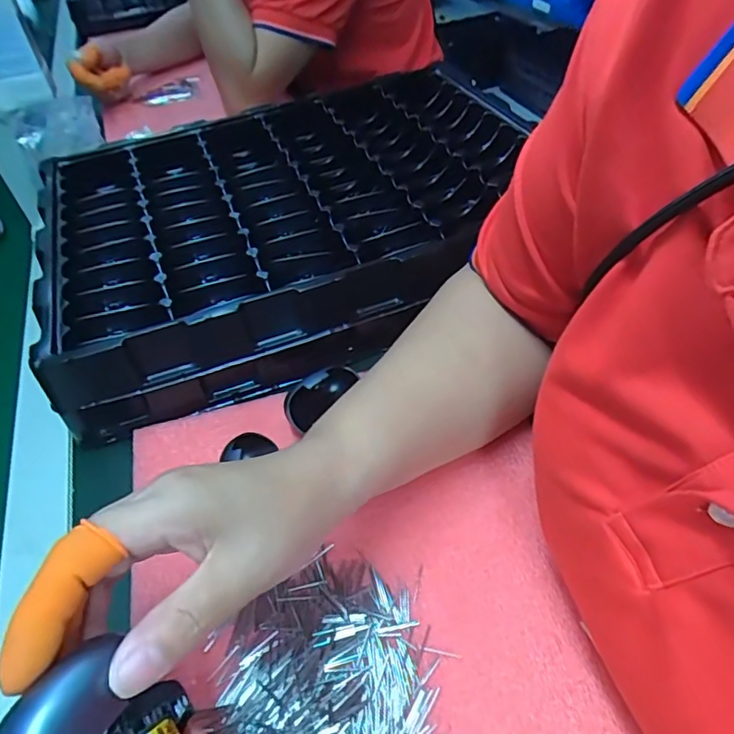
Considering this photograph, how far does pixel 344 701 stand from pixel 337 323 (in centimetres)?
23.8

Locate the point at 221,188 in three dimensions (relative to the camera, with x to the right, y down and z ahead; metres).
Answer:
(-0.133, -0.163, 0.495)

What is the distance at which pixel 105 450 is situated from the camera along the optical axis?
0.39 m

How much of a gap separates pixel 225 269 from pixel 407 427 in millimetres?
211

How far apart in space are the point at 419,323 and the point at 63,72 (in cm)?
74.2

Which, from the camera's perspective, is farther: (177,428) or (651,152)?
(177,428)

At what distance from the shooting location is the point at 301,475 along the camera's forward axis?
0.801 feet

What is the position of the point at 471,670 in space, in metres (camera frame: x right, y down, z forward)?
(0.051, 0.150, 0.266)

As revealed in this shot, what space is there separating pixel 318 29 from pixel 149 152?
0.32m

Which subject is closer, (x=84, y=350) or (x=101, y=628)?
(x=101, y=628)

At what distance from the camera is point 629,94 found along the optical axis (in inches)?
7.73

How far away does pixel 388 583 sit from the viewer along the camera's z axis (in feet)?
0.98

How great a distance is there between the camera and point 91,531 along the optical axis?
0.20 metres

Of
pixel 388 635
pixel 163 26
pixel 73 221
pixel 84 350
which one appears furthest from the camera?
pixel 163 26

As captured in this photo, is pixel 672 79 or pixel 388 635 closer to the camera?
pixel 672 79

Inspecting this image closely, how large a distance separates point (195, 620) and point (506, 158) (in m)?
0.49

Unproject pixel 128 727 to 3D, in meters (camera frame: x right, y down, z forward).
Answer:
(-0.086, 0.129, 0.194)

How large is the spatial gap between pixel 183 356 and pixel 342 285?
121 mm

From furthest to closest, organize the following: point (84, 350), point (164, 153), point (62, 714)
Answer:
point (164, 153), point (84, 350), point (62, 714)

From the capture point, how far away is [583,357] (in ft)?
0.75

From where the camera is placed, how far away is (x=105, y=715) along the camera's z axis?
185 millimetres

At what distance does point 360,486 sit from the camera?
10.48 inches

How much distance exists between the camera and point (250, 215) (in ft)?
1.50
